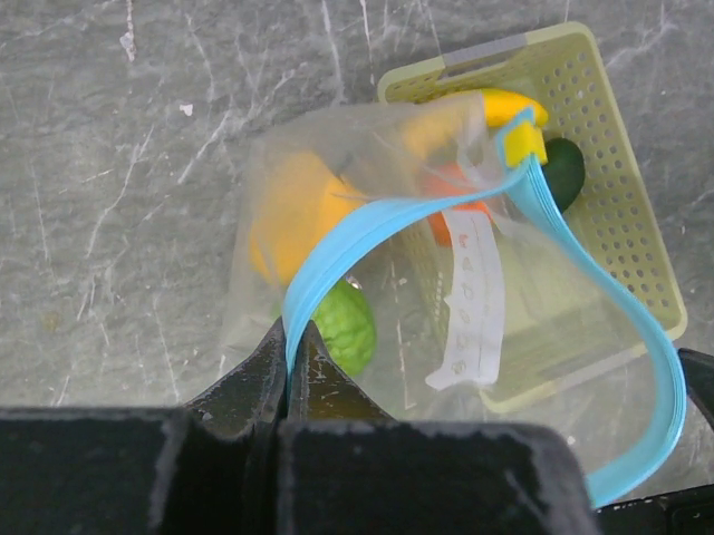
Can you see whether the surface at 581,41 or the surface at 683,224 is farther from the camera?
surface at 683,224

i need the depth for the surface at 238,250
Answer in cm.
42.7

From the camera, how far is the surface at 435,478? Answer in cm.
3.2

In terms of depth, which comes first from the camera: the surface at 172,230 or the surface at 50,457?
surface at 50,457

